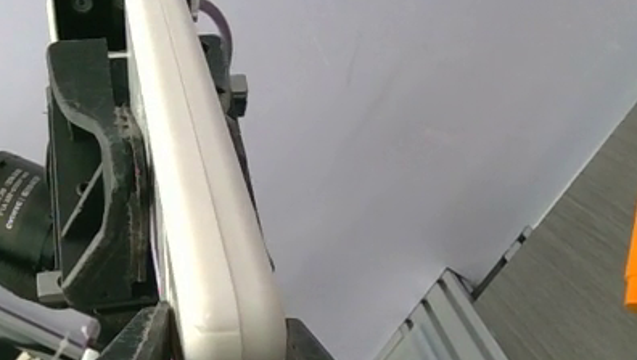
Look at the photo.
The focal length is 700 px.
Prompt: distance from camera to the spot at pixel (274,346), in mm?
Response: About 111 millimeters

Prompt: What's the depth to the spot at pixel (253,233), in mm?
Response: About 126 millimeters

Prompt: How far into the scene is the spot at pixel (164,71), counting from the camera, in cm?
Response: About 15.9 centimeters

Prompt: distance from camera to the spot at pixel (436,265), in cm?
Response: About 79.2 centimeters

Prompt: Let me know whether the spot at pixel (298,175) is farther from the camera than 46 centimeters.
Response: Yes

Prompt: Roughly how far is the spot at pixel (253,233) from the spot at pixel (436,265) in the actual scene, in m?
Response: About 0.687 meters

